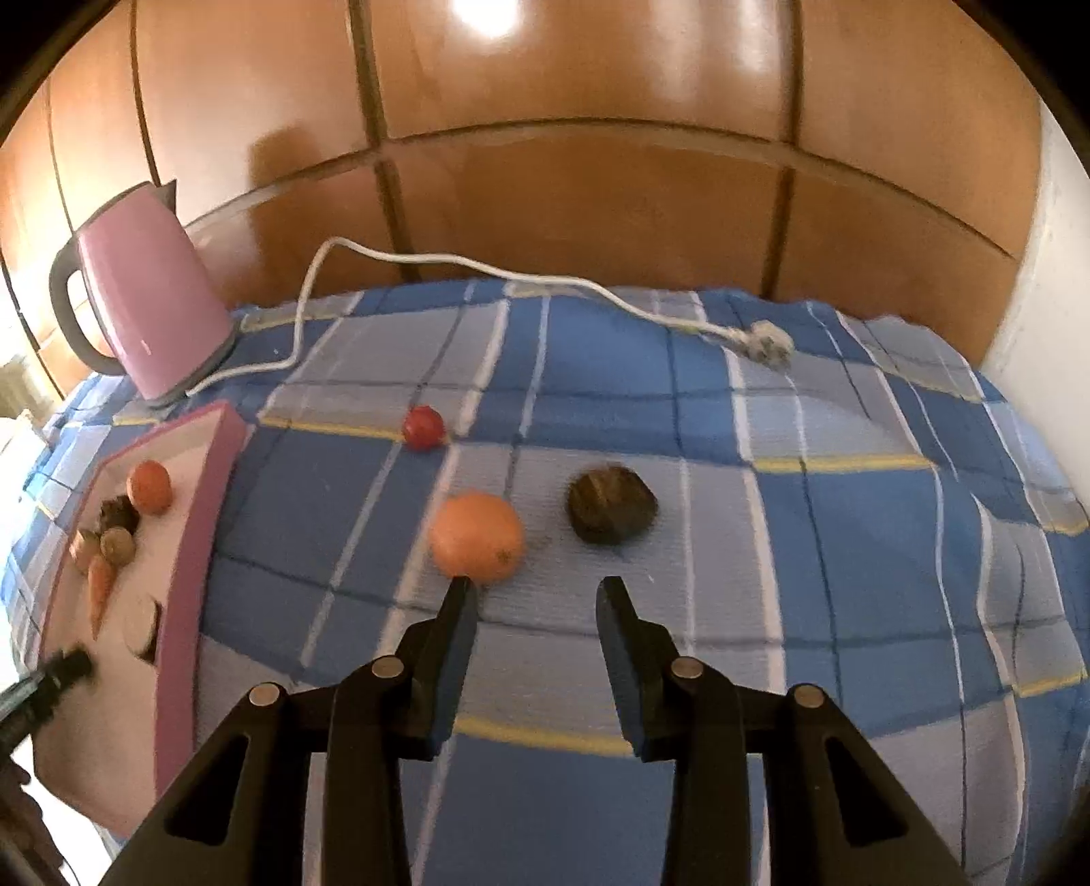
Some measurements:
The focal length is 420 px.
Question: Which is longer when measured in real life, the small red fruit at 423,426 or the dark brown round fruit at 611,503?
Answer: The dark brown round fruit

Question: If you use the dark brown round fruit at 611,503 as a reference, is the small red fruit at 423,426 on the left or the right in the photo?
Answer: Left

